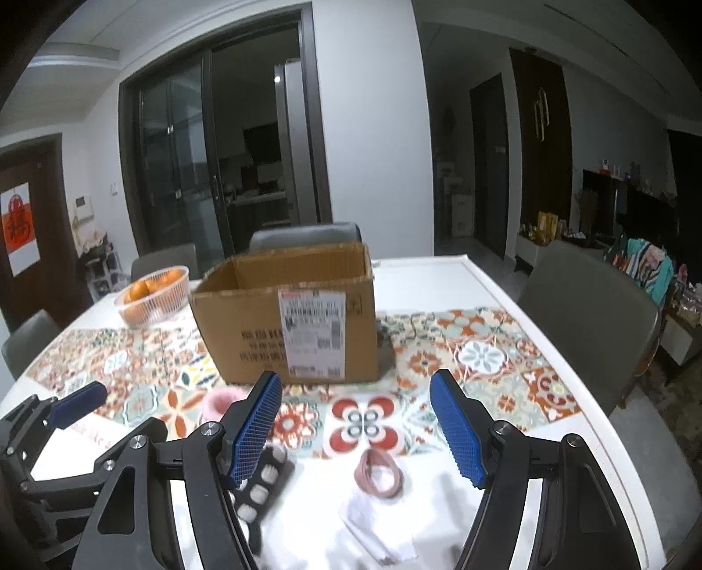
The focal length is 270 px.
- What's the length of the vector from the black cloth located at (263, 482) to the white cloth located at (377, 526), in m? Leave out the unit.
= 0.113
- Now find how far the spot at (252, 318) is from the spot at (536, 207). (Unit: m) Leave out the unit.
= 2.708
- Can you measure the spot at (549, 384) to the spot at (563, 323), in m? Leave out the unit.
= 0.173
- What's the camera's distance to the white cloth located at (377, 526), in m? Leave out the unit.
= 0.180
